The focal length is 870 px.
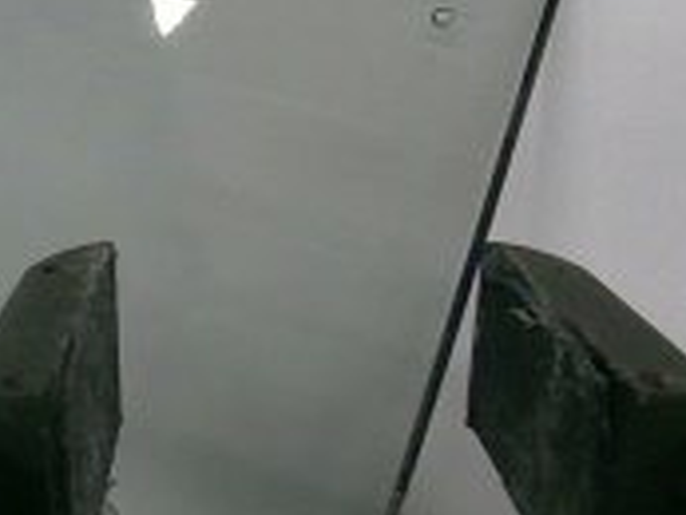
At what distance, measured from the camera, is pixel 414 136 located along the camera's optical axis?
0.132m

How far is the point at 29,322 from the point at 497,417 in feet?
0.160

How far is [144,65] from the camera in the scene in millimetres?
143

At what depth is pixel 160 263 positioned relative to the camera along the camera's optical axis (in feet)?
0.450

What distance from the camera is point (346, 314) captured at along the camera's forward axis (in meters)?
0.131

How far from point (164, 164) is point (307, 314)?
0.114 feet

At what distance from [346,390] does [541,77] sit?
0.176 ft

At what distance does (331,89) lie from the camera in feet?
0.445

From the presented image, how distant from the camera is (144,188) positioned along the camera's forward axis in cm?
14.0

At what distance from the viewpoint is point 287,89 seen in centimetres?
13.7

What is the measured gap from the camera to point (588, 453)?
0.247ft

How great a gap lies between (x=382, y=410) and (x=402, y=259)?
0.022 m

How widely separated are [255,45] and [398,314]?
0.049m

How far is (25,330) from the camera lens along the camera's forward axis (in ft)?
0.262

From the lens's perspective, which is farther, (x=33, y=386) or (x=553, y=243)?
(x=553, y=243)

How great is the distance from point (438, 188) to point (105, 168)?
0.055m

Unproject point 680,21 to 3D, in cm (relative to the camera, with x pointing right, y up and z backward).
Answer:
(4.6, 3.3, -12.7)

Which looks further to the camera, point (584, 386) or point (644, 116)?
point (644, 116)

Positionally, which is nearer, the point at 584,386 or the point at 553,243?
the point at 584,386

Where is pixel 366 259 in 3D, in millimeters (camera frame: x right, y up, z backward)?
(3, 0, -131)

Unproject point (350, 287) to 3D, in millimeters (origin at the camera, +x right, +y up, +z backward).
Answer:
(1, -5, -131)
